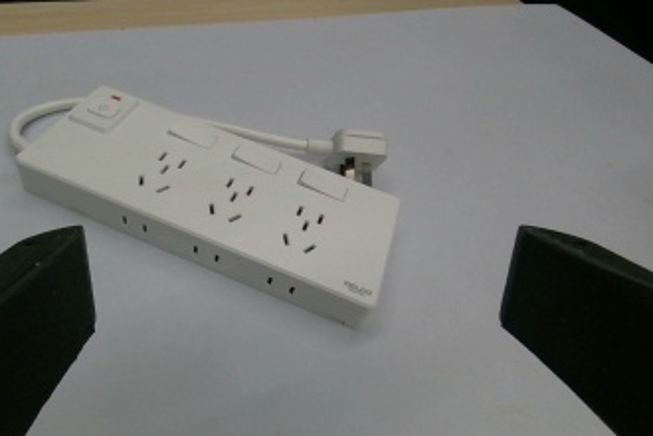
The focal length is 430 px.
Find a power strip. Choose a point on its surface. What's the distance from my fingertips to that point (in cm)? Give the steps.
Where the fingertips would meet: pixel (307, 245), depth ≈ 11.2 cm
Power strip: pixel (250, 213), depth ≈ 24.0 cm
Ahead = object depth - fingertip depth = 24.0 - 11.2 = 12.8 cm
Right of the fingertips ≈ -2.0 cm
Down from the fingertips ≈ -1.6 cm
Distance = √(ahead² + right² + down²) = √(12.8² + (-2.0)² + (-1.6)²) = 13.1 cm
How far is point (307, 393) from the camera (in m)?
0.206
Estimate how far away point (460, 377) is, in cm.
22.5
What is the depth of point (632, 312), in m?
0.068
